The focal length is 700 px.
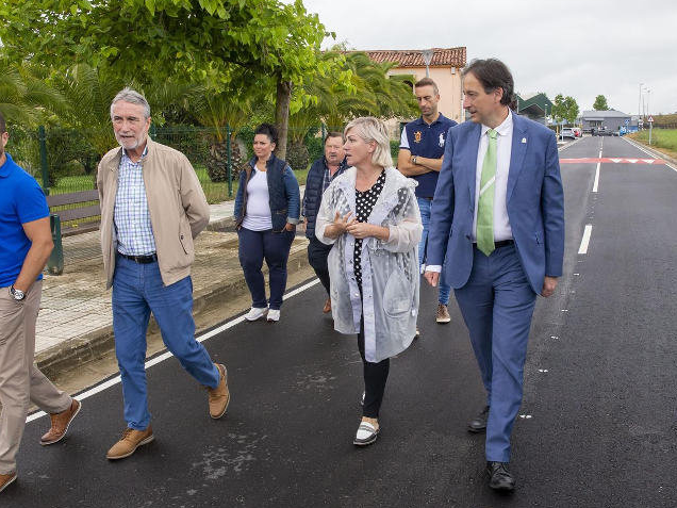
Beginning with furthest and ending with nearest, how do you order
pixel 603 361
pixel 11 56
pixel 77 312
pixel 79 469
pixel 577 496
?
pixel 11 56 > pixel 77 312 > pixel 603 361 > pixel 79 469 > pixel 577 496

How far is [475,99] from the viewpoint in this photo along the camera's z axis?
350cm

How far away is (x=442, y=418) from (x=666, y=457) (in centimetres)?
132

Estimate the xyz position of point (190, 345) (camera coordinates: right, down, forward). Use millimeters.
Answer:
(-877, 543, 4238)

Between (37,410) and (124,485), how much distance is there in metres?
1.45

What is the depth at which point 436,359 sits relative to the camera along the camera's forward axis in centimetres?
547

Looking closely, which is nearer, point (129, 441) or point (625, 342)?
point (129, 441)

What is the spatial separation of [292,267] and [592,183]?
1384cm

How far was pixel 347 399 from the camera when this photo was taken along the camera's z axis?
4761 millimetres

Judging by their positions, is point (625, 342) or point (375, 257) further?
point (625, 342)

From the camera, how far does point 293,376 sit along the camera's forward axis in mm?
5275

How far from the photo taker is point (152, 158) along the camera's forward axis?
158 inches

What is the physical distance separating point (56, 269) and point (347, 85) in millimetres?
4466

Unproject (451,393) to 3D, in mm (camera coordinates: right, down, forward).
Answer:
(779, 955, 4759)

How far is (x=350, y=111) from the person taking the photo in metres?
26.8

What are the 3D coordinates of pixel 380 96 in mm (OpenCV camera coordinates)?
(1668, -6202, 27418)

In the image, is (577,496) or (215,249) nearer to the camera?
(577,496)

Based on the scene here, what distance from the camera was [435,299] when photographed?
24.2ft

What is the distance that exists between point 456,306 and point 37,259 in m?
4.40

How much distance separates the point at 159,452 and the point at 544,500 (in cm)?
217

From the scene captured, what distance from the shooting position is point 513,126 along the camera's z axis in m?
3.60

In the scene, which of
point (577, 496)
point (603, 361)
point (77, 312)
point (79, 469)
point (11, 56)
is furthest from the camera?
point (11, 56)

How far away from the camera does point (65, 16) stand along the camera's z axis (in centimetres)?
877
